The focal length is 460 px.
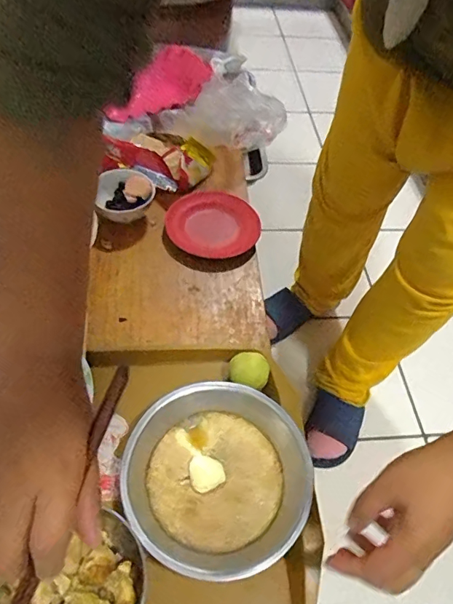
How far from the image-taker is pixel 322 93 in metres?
2.198

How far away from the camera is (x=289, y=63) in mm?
2157

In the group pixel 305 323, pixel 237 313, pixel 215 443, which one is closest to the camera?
pixel 215 443

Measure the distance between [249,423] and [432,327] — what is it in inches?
16.11

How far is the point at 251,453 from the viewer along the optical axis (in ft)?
1.658

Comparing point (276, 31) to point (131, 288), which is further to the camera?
point (276, 31)

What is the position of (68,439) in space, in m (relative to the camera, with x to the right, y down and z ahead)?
(-0.099, 0.086, 0.287)

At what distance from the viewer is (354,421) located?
94.2cm

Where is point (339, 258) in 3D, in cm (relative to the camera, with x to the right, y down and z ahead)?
(23.2, -8.9, 94.0)

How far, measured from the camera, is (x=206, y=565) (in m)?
0.427

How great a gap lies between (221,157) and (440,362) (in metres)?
0.786

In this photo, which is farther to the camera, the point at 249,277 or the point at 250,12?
the point at 250,12

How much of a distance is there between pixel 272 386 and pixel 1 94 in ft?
1.326

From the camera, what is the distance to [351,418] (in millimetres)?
946

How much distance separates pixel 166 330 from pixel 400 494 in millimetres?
358

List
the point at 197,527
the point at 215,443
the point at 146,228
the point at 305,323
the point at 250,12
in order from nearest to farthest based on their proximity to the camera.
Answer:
the point at 197,527 → the point at 215,443 → the point at 146,228 → the point at 305,323 → the point at 250,12

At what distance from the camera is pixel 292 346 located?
1078mm

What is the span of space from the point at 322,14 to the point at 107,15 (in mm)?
2270

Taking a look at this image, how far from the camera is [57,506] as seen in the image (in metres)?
0.262

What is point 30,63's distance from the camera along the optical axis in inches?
10.34

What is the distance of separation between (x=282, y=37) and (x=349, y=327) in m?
1.794

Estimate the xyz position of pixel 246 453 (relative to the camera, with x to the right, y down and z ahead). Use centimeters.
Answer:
(2.2, 16.6, 50.5)
